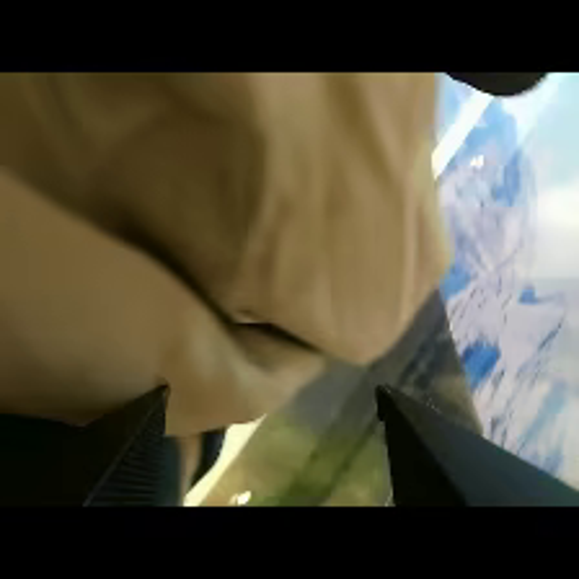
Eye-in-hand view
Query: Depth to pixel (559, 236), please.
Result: 0.719 metres
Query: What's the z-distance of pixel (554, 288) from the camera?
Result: 0.745 metres
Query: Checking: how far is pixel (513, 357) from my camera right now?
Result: 0.715 metres
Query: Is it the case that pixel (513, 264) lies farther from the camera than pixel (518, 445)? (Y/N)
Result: N
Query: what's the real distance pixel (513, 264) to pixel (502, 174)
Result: 0.110 metres
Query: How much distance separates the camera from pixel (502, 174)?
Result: 0.596 metres
